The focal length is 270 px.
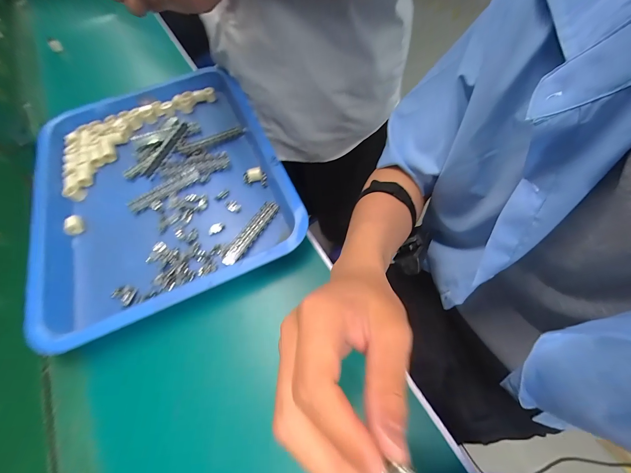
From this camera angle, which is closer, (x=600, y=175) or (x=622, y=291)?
(x=600, y=175)

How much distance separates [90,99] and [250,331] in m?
0.858

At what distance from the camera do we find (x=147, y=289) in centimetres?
34.2

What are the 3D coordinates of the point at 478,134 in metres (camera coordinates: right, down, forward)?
(0.152, -0.095, 0.249)

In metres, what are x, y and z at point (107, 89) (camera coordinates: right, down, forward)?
(-0.581, -0.410, 0.743)

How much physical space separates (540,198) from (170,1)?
0.408 m

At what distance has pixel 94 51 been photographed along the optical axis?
661mm

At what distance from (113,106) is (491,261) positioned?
643 mm

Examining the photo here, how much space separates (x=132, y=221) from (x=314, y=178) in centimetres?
38.3

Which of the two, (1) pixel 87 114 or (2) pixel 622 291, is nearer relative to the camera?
(2) pixel 622 291

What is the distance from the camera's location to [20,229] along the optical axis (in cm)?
42.2

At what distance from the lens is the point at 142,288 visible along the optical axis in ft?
1.127

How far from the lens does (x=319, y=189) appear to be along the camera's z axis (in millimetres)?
662

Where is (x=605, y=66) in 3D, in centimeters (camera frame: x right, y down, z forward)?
(17.1, -10.0, 15.7)

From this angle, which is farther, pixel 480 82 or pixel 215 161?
pixel 215 161

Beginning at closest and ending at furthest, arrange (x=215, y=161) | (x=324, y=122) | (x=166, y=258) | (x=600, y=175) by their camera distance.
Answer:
(x=600, y=175)
(x=166, y=258)
(x=215, y=161)
(x=324, y=122)

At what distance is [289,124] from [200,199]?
205mm

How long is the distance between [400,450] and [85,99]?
1064 mm

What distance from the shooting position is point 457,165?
0.278m

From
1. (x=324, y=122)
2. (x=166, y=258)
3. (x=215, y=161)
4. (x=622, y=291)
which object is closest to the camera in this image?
(x=622, y=291)

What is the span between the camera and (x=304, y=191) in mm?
664

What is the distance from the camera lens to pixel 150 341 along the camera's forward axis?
331mm

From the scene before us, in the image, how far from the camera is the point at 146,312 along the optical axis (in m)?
0.298
